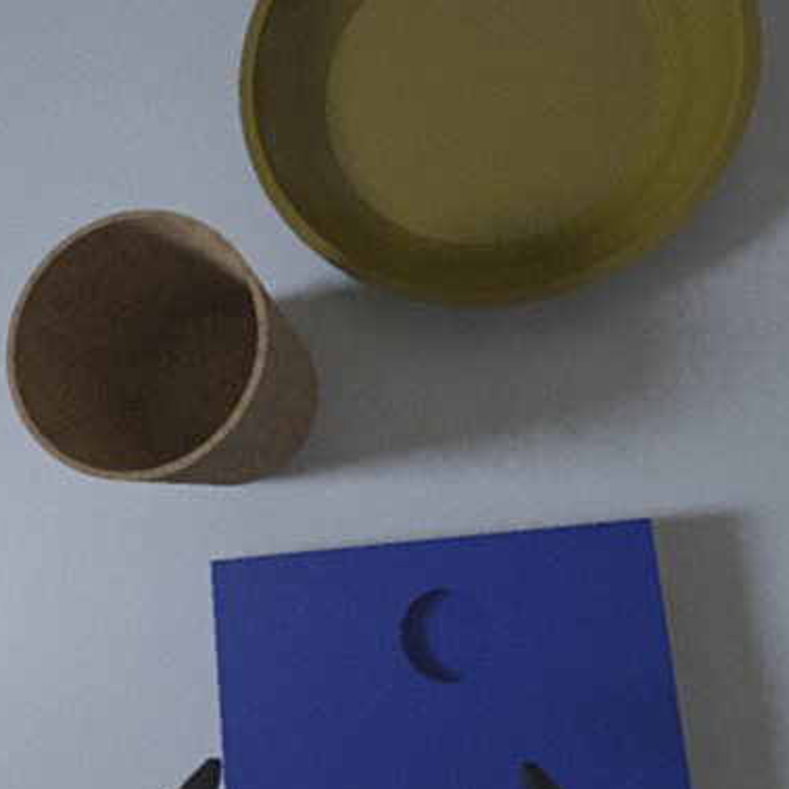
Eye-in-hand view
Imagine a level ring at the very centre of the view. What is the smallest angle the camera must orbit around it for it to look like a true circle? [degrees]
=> ~14 deg
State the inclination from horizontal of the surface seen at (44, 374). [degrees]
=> ~87 deg
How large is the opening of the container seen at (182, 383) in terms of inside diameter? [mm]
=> ~53 mm
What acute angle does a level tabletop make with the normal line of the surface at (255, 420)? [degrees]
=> ~3 deg
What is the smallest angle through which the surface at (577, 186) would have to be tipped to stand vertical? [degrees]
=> ~90 deg
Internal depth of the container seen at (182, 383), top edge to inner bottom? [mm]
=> ~51 mm
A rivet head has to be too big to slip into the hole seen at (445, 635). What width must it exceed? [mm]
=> ~22 mm
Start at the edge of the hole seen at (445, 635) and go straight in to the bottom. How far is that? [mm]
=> ~4 mm
